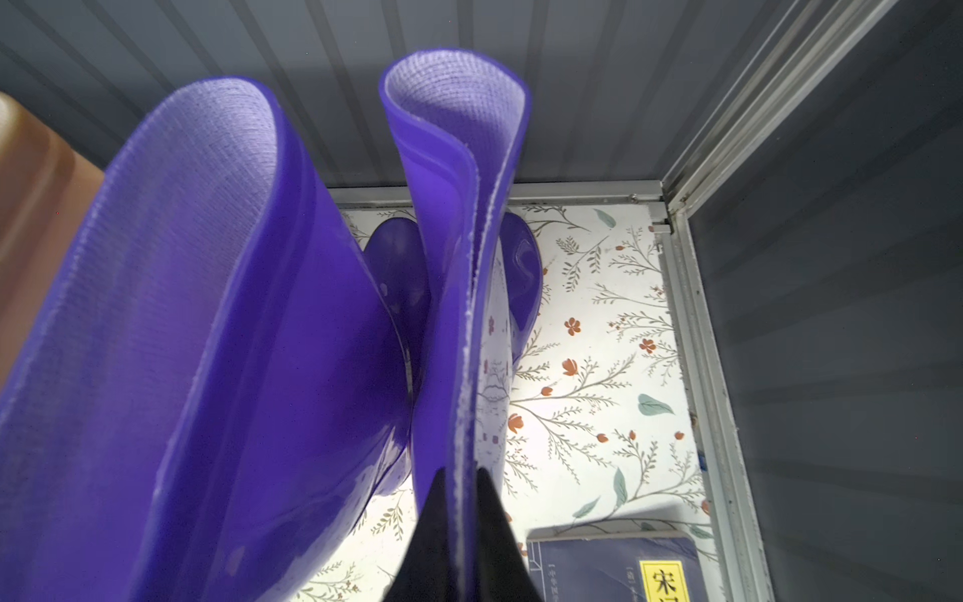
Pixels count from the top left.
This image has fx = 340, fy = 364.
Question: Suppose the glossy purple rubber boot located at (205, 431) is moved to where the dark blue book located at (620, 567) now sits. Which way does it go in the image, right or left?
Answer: right

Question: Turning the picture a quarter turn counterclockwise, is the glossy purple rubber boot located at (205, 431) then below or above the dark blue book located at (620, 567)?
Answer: below

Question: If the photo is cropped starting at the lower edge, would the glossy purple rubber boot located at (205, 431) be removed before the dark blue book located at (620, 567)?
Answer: no

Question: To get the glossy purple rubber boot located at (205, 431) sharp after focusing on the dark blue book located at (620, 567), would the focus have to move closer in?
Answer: yes

